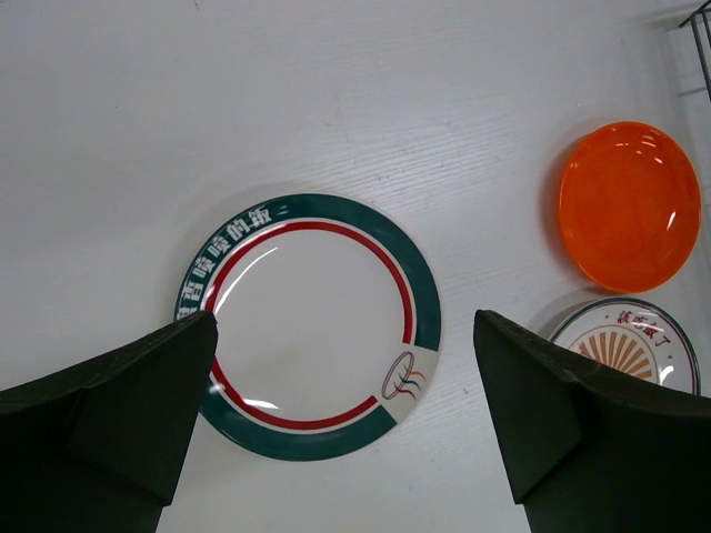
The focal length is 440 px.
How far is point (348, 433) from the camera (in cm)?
33.1
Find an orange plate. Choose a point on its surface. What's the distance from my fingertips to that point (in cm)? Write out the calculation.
Where the fingertips would meet: pixel (341, 320), depth ≈ 14.9 cm
Orange plate: pixel (628, 197), depth ≈ 39.0 cm
Forward = object depth - fingertip depth = 39.0 - 14.9 = 24.1 cm
Right of the fingertips ≈ 25.0 cm
Down from the fingertips ≈ -8.5 cm
Straight-line distance = √(forward² + right² + down²) = √(24.1² + 25.0² + (-8.5)²) = 35.7 cm
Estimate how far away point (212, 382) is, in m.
0.309
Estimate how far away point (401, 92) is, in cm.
34.8
